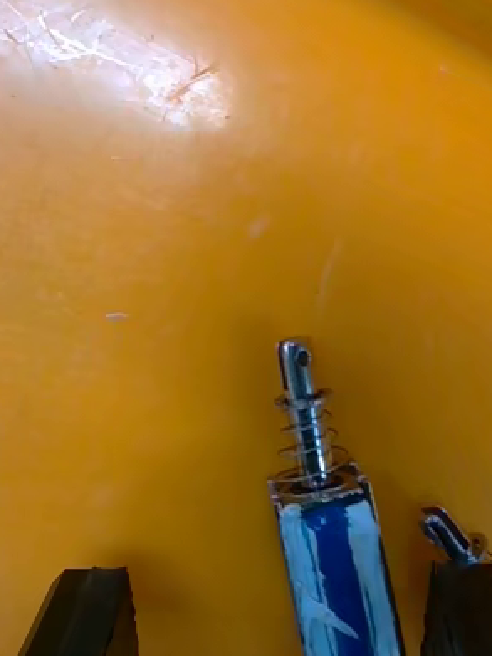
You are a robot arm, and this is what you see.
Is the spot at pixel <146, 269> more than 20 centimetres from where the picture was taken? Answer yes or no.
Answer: no
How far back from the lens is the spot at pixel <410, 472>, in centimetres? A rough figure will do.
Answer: 12 centimetres
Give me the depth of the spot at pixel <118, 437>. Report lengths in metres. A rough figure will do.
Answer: 0.11 metres
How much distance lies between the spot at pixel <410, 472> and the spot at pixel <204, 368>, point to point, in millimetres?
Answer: 41 millimetres
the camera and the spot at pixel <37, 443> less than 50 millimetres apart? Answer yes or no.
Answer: no
